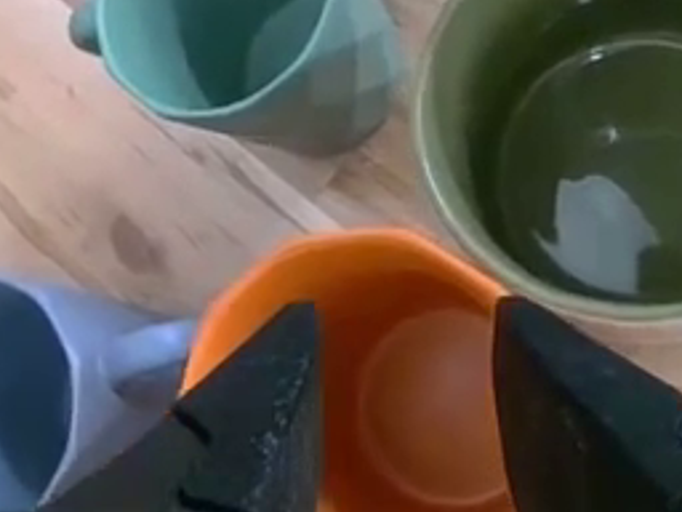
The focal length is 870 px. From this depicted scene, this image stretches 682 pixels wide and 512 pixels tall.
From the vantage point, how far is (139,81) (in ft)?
0.940

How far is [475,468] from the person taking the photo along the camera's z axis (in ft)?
0.899

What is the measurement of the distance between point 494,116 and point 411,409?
3.77 inches

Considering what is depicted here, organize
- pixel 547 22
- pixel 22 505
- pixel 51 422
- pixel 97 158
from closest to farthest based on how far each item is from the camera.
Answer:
pixel 547 22
pixel 22 505
pixel 51 422
pixel 97 158

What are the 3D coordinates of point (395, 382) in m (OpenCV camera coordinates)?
(0.017, 0.040, 0.280)

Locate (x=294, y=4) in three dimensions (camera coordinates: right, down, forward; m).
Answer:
(-0.020, -0.106, 0.356)

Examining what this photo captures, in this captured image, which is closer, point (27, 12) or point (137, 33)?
point (137, 33)

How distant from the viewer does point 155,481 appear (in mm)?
63

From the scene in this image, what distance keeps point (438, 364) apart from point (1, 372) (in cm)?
17.9

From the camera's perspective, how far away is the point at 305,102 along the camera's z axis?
279 mm

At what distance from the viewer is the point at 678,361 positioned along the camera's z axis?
25.9cm

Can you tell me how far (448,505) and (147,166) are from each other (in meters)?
0.203

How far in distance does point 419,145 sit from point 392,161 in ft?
0.485

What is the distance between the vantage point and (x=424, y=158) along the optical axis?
7.84 inches

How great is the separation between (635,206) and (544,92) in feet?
0.155

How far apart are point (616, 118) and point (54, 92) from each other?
26.7cm

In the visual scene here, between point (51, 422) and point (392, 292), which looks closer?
point (392, 292)

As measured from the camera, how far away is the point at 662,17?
0.798ft

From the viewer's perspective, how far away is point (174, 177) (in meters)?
0.382

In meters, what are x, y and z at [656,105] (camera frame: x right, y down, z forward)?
(0.099, -0.048, 0.270)

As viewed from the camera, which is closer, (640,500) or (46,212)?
(640,500)

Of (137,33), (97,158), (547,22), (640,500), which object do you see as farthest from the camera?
(97,158)

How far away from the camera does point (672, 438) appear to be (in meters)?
0.071
